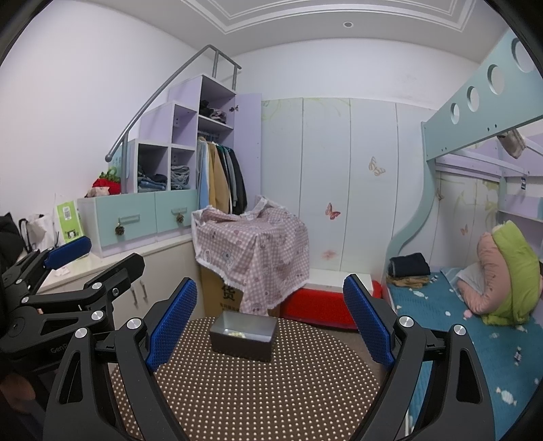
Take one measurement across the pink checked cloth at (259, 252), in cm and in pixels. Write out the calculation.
Real span ~ 71.0 cm
Edge pixels: (226, 214), (292, 291)
Span in pixels = sqrt((292 - 226)**2 + (291 - 214)**2) = 101 px
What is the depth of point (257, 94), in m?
1.640
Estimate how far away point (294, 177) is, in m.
1.715
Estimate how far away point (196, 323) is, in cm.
53.0
